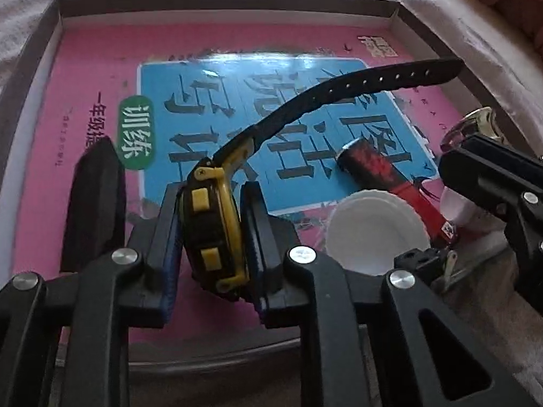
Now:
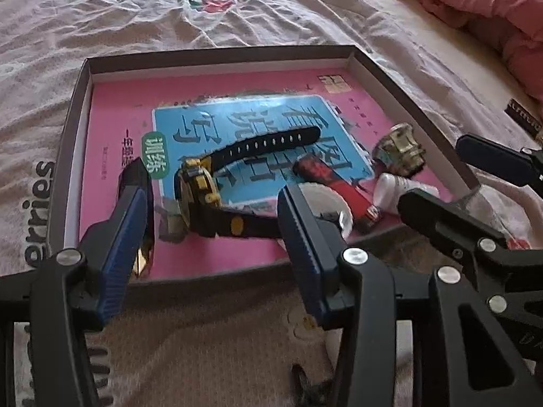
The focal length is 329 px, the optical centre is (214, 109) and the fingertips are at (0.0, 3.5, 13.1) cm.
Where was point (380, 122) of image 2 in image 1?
[437, 100]
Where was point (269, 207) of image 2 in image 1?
[305, 221]
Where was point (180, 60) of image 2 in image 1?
[180, 1]
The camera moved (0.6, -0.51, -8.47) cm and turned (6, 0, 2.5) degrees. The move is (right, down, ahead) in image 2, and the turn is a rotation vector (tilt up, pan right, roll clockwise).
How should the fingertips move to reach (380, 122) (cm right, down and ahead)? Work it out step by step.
Match in image 1: (437, 100)
Lens distortion: too large to triangulate
Estimated depth ≈ 29.5 cm
Right of the camera ≈ 16.4 cm
Down from the camera ≈ 1.3 cm
From the fingertips = (right, down, depth) − fingertips = (16.4, 1.3, 29.5) − (0.0, 3.5, 13.1) = (16.4, -2.2, 16.4) cm
Would the fingertips close on that exact spot? no
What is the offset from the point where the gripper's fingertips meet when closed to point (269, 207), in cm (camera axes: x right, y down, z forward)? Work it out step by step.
Match in image 1: (305, 221)
Lens distortion: small
Corrected for the turn = (305, 221) rotated by (-6, 0, -2.5) degrees = (315, 257)
Shift in y = 257 − 207 = 50 px
Pixels from centre = 257 − 109 = 148 px
Depth = (focal length × move down − pixels from centre × move ahead) / shift = (329 × (-0.51) − 148 × (-8.47)) / 50 = (-167.79 − (-1253.56)) / 50 = 1085.77 / 50 = 21.7 cm
Right of the camera ≈ 3.7 cm
Down from the camera ≈ 6.7 cm
From the fingertips = (right, down, depth) − fingertips = (3.7, 6.7, 21.7) − (0.0, 3.5, 13.1) = (3.7, 3.2, 8.6) cm
Would the fingertips close on that exact spot? no
